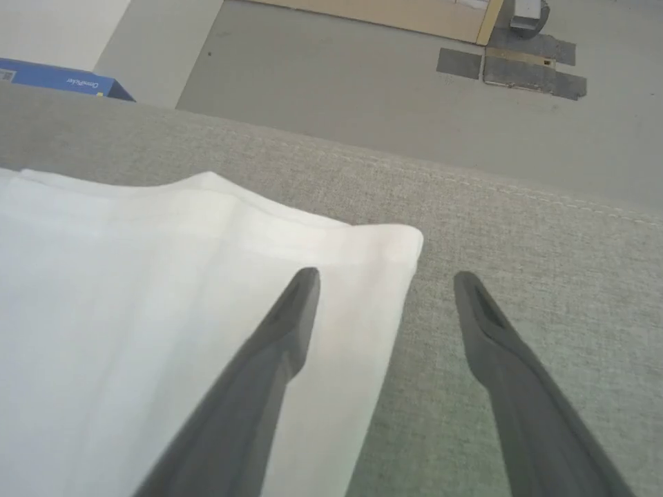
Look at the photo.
The Euclidean distance from the garment seen at (105, 290) to the spot at (80, 250) measures 2.0 cm.
Ranking the garment seen at (105, 290) and the spot at (631, 30) by depth, the farther comes out as the spot at (631, 30).
The range from the camera to the spot at (176, 93) is 58.5 cm.
Looking through the camera, the spot at (489, 117) is about 52.1 cm away.
By my estimate, the spot at (437, 56) is 55.9 cm from the camera.
